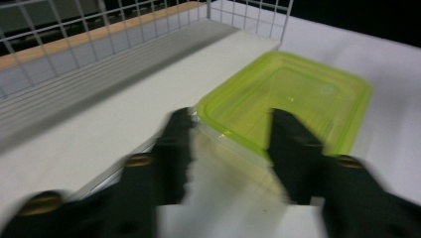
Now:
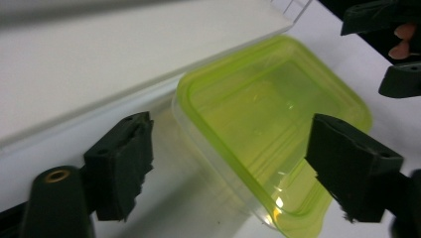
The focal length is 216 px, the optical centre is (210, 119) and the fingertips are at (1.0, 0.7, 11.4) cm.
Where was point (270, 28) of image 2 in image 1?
[262, 51]
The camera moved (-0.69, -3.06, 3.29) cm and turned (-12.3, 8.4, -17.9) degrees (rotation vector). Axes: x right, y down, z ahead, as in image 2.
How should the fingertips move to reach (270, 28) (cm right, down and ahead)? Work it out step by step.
Match in image 1: (262, 51)
Lens distortion: small
Without the rotation = (262, 51) rotated by (12.3, -8.4, 17.9) degrees = (259, 16)
Disparity in y = 16 − 28 = -12 px
Pixels from centre = 16 − 119 = -103 px
Depth = (focal length × move down − pixels from centre × move ahead) / disparity = (216 × (-3.06) − (-103) × 3.29) / (-12) = (-660.96 − (-338.87)) / (-12) = -322.09 / (-12) = 26.8 cm
Right of the camera = (x − centre x) × depth / focal length = (270 − 210) × 26.8 / 216 = 7.4 cm
Down from the camera = (y − centre y) × depth / focal length = (28 − 119) × 26.8 / 216 = -11.3 cm
From the fingertips = (right, down, depth) − fingertips = (7.4, -11.3, 26.8) − (1.0, 0.7, 11.4) = (6.4, -12.0, 15.4) cm
Would the fingertips close on that exact spot? no
